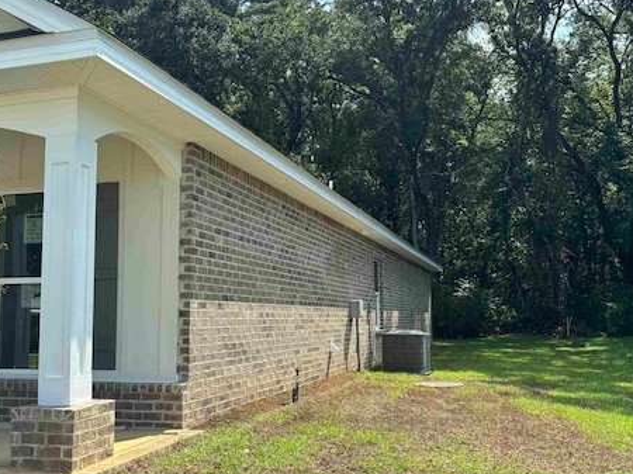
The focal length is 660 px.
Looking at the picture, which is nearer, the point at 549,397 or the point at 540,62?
the point at 549,397

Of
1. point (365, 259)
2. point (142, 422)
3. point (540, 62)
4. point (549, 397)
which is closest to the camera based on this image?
point (142, 422)

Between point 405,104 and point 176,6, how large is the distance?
9.67 meters

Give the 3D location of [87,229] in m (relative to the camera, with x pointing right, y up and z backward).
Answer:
(-1.84, 0.06, -5.24)

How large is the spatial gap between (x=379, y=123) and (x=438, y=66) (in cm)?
330

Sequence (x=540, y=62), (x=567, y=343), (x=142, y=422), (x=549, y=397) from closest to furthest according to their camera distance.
(x=142, y=422) < (x=549, y=397) < (x=567, y=343) < (x=540, y=62)

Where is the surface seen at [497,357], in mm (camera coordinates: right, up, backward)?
(4795, -3212, -17437)

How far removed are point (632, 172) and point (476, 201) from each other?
21.9ft

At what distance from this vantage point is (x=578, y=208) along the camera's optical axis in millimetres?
30150

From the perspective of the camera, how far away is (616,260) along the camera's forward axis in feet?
98.6

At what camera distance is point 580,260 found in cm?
3177

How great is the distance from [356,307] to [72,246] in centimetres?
843

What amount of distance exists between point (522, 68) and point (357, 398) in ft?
74.6

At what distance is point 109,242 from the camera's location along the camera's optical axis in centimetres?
706

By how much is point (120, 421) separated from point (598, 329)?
2438cm

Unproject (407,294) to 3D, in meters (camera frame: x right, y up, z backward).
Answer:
(2.77, -1.76, -20.06)

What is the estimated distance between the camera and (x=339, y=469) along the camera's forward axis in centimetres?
505

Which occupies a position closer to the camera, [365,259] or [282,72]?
[365,259]

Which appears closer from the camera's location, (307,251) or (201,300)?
(201,300)

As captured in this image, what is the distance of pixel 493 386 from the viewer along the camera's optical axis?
1072 cm

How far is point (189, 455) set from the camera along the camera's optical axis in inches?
211

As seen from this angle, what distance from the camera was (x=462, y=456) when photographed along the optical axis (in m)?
5.52

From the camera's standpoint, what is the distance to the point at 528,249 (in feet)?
108
